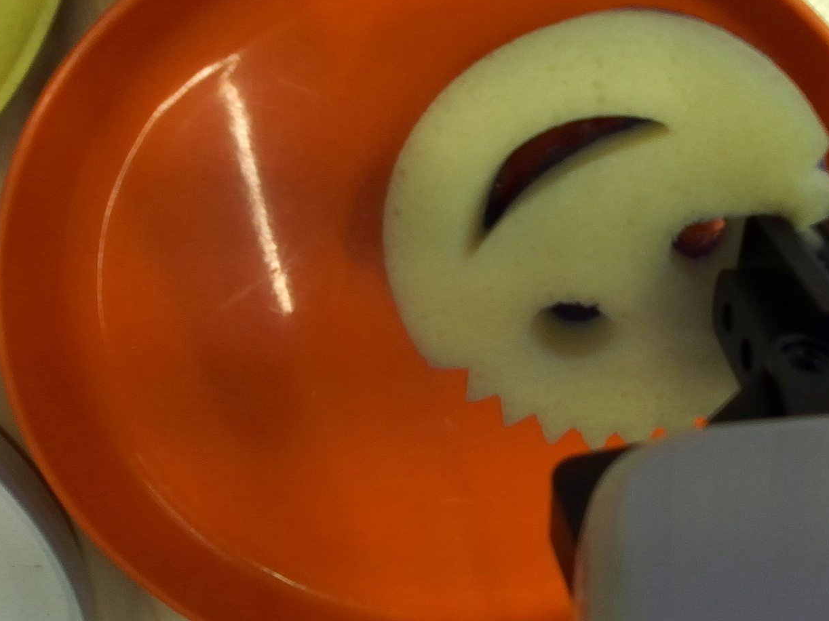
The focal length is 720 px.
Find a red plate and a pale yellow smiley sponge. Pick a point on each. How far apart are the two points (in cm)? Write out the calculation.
Red plate: at (188, 392), depth ~ 22.0 cm
Pale yellow smiley sponge: at (622, 173), depth ~ 14.4 cm
Difference in the image plane ~ 13.3 cm
Depth difference = 22.0 - 14.4 = 7.6 cm
Distance = sqrt(difference in the image plane**2 + depth difference**2) = sqrt(13.3**2 + 7.6**2) = 15.3 cm
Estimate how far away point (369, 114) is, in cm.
19.0
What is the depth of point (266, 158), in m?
0.193
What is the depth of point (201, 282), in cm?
20.6
